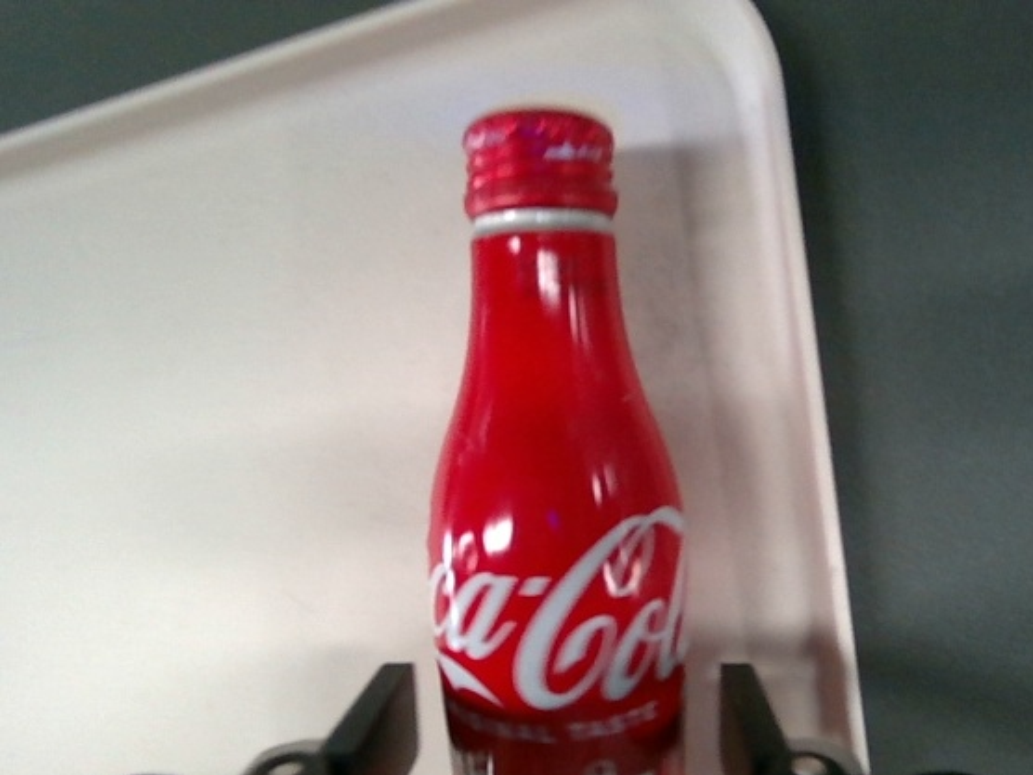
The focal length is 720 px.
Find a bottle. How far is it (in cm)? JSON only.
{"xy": [558, 539], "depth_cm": 12.3}
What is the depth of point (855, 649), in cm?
17.1
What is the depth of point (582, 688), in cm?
12.7
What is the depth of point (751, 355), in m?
0.166
